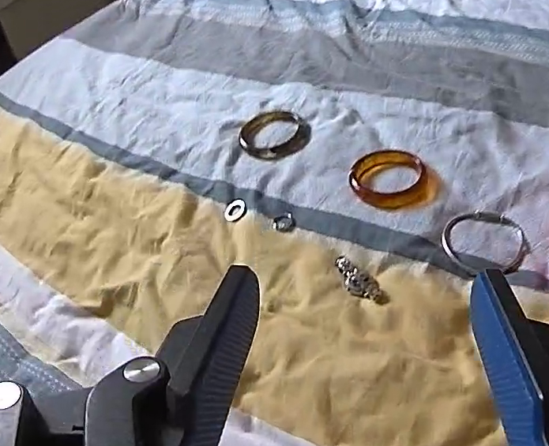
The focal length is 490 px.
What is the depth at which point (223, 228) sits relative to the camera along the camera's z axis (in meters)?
0.473

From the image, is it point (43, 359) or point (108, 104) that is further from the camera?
point (108, 104)

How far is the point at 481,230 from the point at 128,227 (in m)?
0.350

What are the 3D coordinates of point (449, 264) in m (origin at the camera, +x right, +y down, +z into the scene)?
(0.141, 0.036, 0.381)

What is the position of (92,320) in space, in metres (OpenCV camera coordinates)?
(-0.175, 0.095, 0.435)

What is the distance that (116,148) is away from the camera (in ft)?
1.971

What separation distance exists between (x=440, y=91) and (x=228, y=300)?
19.11 inches

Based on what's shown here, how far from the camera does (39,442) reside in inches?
3.10

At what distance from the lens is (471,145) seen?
45.9 cm

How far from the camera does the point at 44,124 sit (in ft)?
2.240

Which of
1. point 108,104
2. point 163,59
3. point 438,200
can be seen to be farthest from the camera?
point 163,59

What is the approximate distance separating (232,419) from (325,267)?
14.9 centimetres

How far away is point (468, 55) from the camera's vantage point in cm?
57.3

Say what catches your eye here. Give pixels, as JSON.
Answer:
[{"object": "small ring", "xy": [238, 208]}, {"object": "silver bangle", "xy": [486, 240]}, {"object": "amber bangle", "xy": [394, 178]}, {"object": "dark bangle", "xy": [276, 135]}]

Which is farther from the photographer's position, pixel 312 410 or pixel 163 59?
pixel 163 59

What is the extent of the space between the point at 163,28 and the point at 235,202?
508 mm

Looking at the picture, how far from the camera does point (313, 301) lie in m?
0.388

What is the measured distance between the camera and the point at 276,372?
1.157ft
